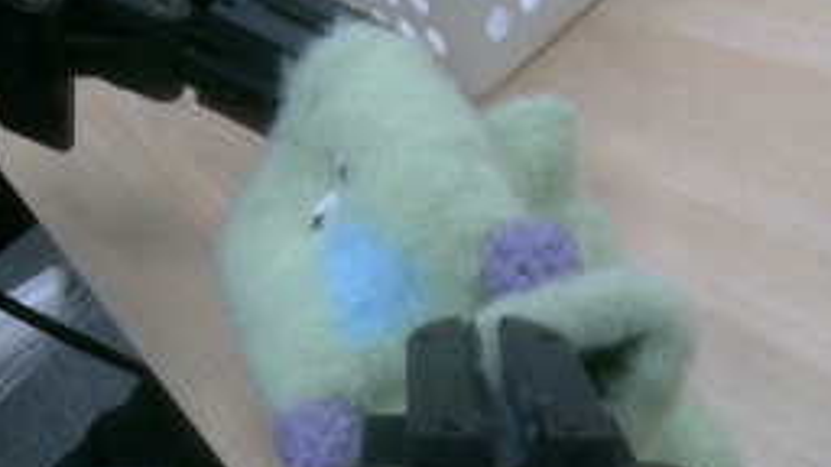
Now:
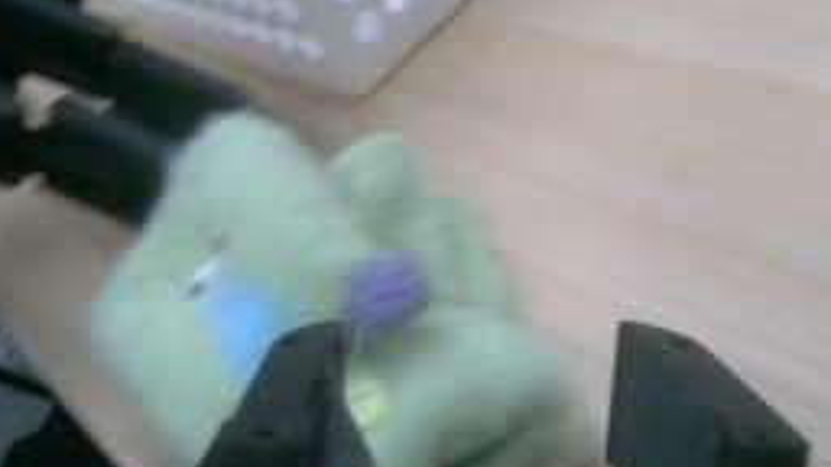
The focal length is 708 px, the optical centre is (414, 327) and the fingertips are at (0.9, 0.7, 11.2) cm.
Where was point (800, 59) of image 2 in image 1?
out of view
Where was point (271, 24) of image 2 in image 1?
[398, 16]
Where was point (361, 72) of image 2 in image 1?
[486, 71]
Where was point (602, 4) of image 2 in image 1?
[748, 11]
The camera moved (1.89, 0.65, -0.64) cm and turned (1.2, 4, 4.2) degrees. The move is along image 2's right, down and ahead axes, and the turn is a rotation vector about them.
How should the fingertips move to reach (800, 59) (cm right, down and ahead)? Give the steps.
Match in image 1: out of view, so can't triangulate
Depth ≈ 19.0 cm
Right of the camera ≈ 10.5 cm
Down from the camera ≈ -7.3 cm
From the fingertips = (right, down, depth) - fingertips = (10.5, -7.3, 19.0) - (0.9, 0.7, 11.2) = (9.6, -8.0, 7.8) cm
Between the fingers? no
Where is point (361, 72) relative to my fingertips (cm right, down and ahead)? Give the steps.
Match in image 1: (486, 71)
Lens distortion: small
With the camera's turn undone = (486, 71) rotated by (-1.2, -4, -4.2) degrees = (418, 86)
Parallax in x = 418 - 361 = 57 px
Pixels from centre = 418 - 414 = 4 px
Depth = (focal length × move right - pixels from centre × move ahead) / parallax = (708 × 1.89 - 4 × (-0.64)) / 57 = (1338.12 - (-2.56)) / 57 = 1340.68 / 57 = 23.5 cm
Right of the camera = (x - centre x) × depth / focal length = (361 - 414) × 23.5 / 708 = -1.8 cm
Down from the camera = (y - centre y) × depth / focal length = (72 - 327) × 23.5 / 708 = -8.5 cm
From the fingertips = (right, down, depth) - fingertips = (-1.8, -8.5, 23.5) - (0.9, 0.7, 11.2) = (-2.7, -9.2, 12.3) cm
Between the fingers? no
